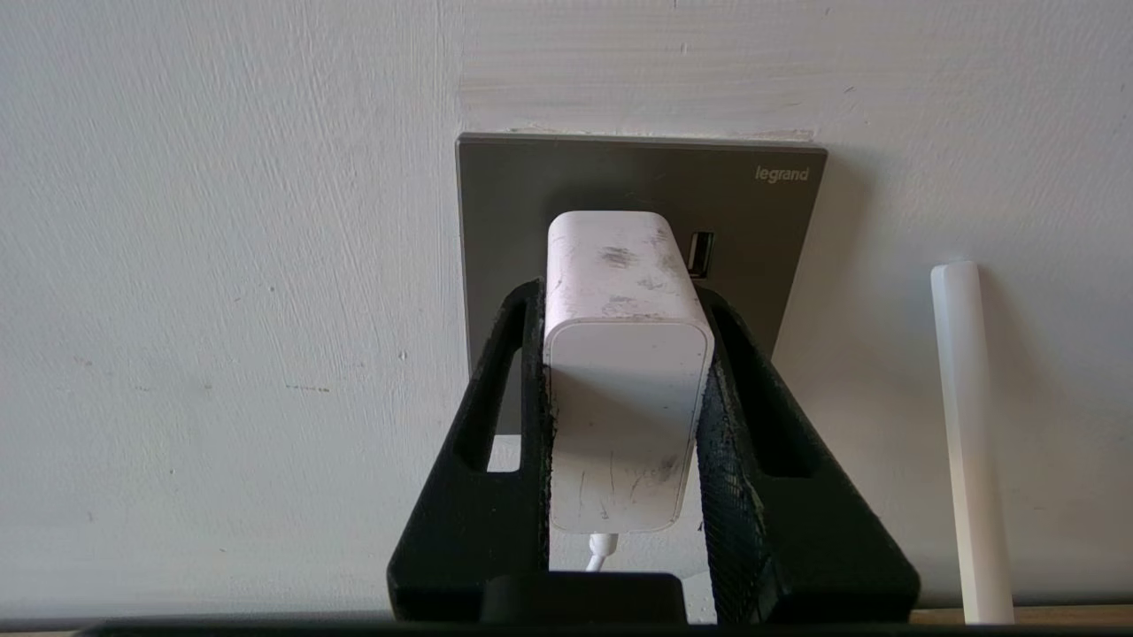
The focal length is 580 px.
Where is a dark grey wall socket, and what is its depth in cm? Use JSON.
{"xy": [729, 188], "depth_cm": 13.7}
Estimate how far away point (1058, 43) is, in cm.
12.8
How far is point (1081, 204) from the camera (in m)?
0.148
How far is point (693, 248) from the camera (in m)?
0.145
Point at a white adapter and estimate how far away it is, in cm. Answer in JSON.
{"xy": [627, 337], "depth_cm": 9.8}
